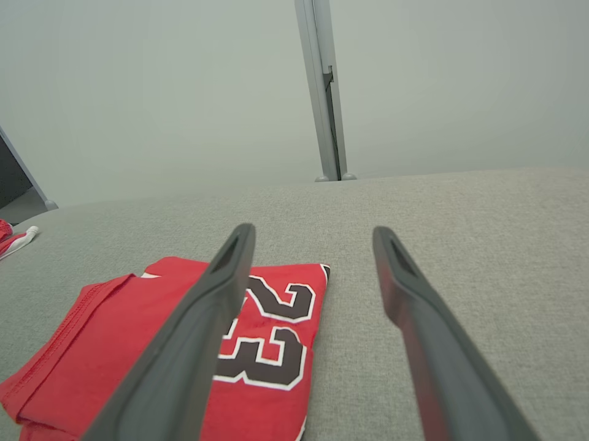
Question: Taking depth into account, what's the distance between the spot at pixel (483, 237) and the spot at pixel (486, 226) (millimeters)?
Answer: About 22 mm

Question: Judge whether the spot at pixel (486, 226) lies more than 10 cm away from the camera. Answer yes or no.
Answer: Yes

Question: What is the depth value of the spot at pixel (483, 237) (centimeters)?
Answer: About 28.7 cm

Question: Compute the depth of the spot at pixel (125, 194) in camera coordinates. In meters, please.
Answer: About 0.991 m

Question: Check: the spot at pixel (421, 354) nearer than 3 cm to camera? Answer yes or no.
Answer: No

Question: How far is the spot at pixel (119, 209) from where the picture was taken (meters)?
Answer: About 0.548 m

